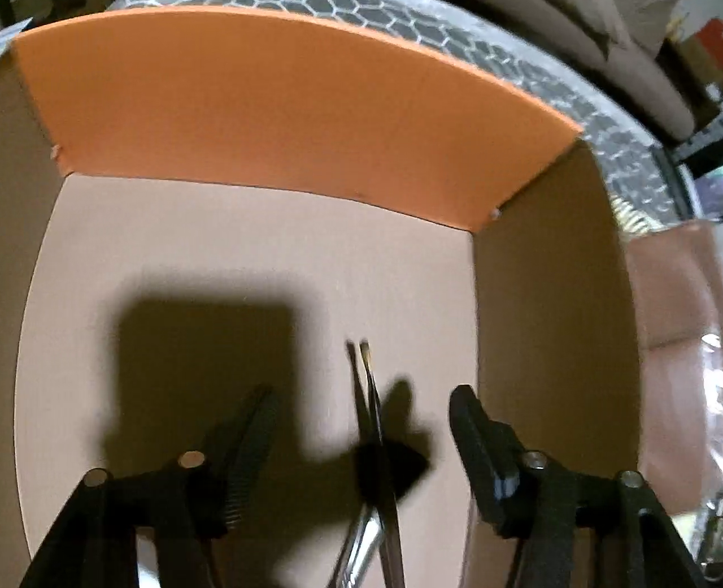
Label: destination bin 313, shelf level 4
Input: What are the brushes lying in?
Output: An open cardboard box
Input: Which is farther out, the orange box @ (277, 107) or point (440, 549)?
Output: The more distant is point (440, 549).
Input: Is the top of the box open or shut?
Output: Open
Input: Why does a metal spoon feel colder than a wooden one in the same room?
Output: Metal conducts heat away from your hand faster than wood does.
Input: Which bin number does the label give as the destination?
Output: The label gives bin 313 as the destination.
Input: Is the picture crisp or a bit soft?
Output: A bit soft and grainy
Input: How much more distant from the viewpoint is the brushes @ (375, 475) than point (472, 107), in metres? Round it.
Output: 0.02 m farther.
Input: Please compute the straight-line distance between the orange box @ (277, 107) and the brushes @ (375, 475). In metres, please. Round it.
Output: About 0.15 m apart.
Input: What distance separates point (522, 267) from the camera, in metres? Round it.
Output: Around 0.14 m.
